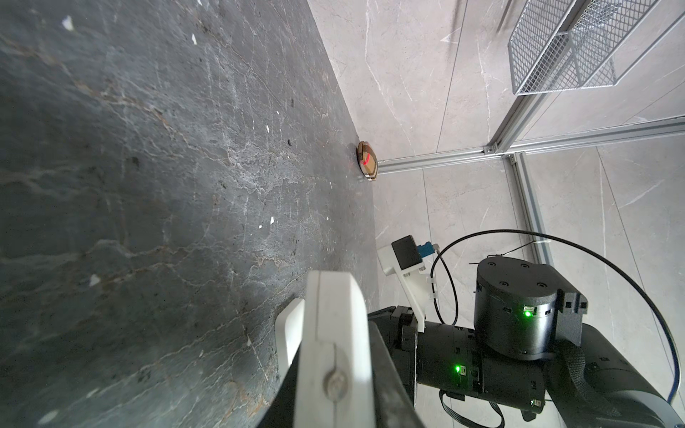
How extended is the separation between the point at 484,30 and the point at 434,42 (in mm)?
82

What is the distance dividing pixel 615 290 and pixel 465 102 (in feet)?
2.048

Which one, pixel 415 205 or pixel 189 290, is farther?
pixel 415 205

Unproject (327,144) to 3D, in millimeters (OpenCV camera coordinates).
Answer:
(-22, -80, 351)

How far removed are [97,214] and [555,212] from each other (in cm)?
96.5

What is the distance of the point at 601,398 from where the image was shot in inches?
7.25

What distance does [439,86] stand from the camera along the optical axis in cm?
53.2

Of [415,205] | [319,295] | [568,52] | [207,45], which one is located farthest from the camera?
[415,205]

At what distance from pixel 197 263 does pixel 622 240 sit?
3.307ft

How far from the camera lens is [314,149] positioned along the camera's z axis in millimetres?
299

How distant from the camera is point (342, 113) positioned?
47.3 cm

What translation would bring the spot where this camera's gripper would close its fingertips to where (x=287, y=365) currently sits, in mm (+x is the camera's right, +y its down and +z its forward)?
(-39, 60, 81)

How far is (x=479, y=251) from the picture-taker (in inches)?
29.48

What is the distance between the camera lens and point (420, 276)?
0.860 feet

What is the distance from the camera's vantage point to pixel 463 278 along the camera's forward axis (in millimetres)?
743

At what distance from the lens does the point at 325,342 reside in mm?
64

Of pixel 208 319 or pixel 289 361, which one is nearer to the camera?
pixel 208 319

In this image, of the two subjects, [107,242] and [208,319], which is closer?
[107,242]

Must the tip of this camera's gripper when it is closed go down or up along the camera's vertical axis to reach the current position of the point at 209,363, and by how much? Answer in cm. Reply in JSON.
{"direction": "down", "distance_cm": 2.4}

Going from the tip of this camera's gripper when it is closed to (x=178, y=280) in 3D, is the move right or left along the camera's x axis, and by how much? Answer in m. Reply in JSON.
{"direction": "left", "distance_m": 0.073}

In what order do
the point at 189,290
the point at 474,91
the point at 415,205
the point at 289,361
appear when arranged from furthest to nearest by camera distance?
1. the point at 415,205
2. the point at 474,91
3. the point at 289,361
4. the point at 189,290

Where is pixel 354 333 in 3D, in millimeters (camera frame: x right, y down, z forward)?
(3, 34, 66)

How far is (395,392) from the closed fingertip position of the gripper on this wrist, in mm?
34

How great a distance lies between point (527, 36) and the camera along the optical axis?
0.347m

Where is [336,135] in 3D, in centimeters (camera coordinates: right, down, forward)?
(-0.9, -10.8, 40.9)

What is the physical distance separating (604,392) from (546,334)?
0.181 feet

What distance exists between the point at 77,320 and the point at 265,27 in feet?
0.725
